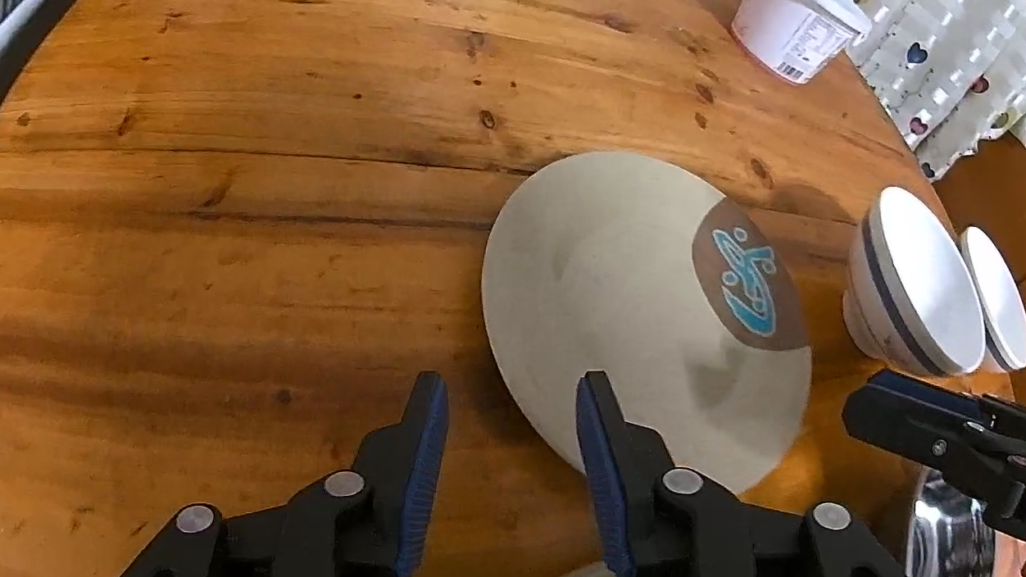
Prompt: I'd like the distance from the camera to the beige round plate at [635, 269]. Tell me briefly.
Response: It's about 20.2 cm away.

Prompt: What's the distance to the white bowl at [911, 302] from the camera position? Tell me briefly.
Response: Close to 17.4 cm.

